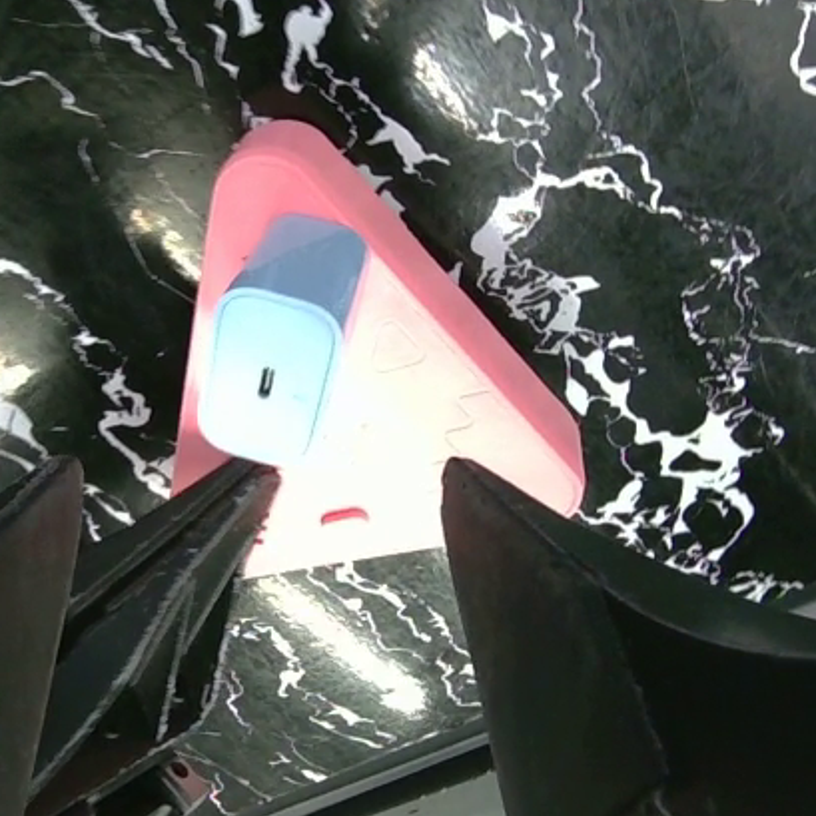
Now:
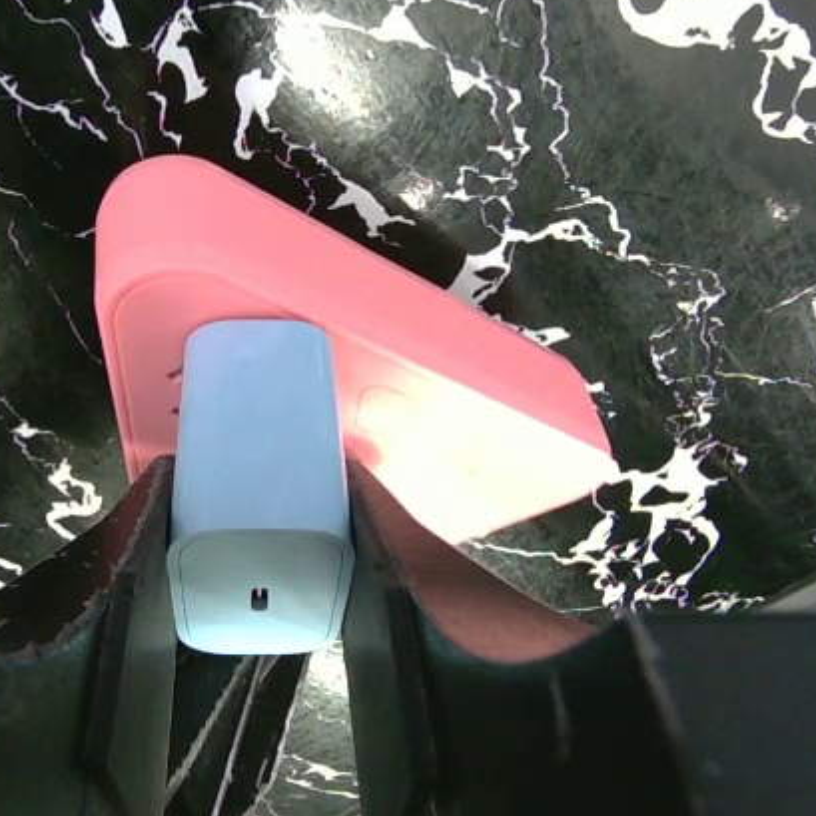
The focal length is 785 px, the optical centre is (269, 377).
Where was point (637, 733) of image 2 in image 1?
on the gripper
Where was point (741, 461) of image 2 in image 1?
[777, 433]
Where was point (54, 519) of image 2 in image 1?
[106, 427]
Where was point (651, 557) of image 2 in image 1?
[681, 527]
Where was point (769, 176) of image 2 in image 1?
[806, 134]
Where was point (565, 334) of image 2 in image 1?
[595, 283]
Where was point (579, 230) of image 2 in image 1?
[610, 179]
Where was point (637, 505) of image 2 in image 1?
[667, 469]
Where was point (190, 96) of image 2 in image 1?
[246, 31]
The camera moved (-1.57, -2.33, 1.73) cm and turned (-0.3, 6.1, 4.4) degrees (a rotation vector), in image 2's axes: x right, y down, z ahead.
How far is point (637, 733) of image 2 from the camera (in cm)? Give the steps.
In image 1: it moves with the camera, so can't triangulate
Estimated depth ~ 3.8 cm
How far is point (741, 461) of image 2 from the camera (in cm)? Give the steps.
In image 1: (777, 433)
Lens distortion: small
Without the rotation = (777, 433) rotated by (0.3, -6.1, -4.4) degrees = (668, 392)
Disparity in x = 668 - 741 = -73 px
Pixels from centre = 668 - 269 = 399 px
Depth = (focal length * move right - pixels from centre * move ahead) / disparity = (785 * (-1.57) - 399 * 1.73) / (-73) = (-1232.45 - 690.27) / (-73) = -1922.72 / (-73) = 26.3 cm
